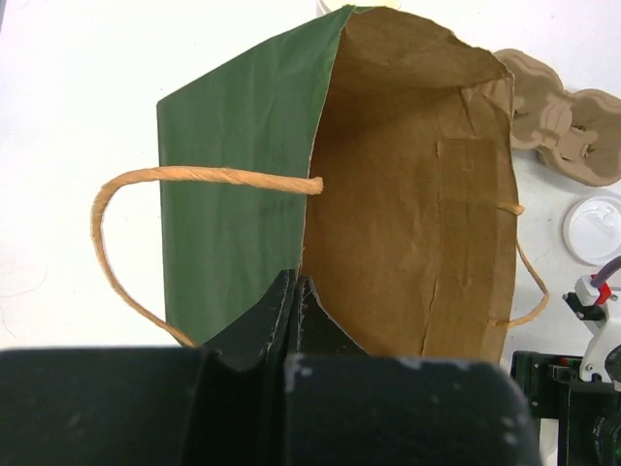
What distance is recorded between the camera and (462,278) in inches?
9.82

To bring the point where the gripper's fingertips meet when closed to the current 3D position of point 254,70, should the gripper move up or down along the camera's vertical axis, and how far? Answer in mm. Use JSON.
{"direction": "up", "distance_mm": 94}

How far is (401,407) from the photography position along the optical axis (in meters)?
0.031

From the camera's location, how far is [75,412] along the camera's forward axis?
0.100 ft

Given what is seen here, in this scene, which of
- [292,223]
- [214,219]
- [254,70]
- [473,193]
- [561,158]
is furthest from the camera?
[561,158]

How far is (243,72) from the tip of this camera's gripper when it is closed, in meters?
0.107

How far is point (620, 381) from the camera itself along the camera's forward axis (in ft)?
0.914

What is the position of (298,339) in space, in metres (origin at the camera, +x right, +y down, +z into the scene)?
(-0.002, 0.022, 0.083)

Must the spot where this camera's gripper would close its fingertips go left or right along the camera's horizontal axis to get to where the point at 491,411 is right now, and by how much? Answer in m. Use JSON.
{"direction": "right", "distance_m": 0.020}

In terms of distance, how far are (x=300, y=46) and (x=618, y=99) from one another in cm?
47.6

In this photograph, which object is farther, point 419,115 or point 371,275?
point 371,275

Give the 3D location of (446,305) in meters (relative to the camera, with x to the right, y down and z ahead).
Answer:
(0.093, 0.046, 0.256)

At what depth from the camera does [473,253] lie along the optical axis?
243 millimetres

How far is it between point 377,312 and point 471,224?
3.97 inches

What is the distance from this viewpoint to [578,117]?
0.465 meters

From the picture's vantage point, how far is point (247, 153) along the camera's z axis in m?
0.179

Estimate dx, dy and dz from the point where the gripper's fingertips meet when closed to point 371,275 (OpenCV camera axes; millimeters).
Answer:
(56, 14, 163)

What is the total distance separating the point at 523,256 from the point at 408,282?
0.972 ft

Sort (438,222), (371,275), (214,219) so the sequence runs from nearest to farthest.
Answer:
(214,219), (438,222), (371,275)

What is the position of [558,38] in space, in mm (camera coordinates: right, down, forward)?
(328, -261, 495)

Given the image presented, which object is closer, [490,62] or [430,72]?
[490,62]

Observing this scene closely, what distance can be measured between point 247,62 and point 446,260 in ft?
0.583

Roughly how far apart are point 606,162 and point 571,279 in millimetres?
154

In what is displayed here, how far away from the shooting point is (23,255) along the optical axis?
0.453 m

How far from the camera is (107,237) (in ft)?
1.509

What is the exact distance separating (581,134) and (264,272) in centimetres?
50.8

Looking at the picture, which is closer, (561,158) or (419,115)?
(419,115)
